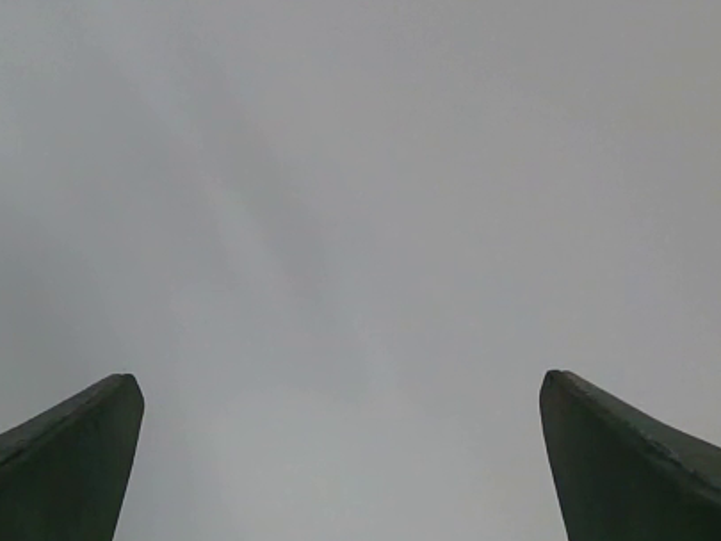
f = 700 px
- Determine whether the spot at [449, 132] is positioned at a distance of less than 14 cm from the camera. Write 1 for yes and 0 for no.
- 0
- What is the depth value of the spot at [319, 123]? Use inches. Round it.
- 13 in
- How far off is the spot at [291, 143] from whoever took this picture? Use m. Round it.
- 0.34 m
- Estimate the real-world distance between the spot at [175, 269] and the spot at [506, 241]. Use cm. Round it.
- 16 cm
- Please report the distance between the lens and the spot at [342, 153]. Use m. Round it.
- 0.34 m
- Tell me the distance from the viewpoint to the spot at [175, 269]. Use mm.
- 328 mm
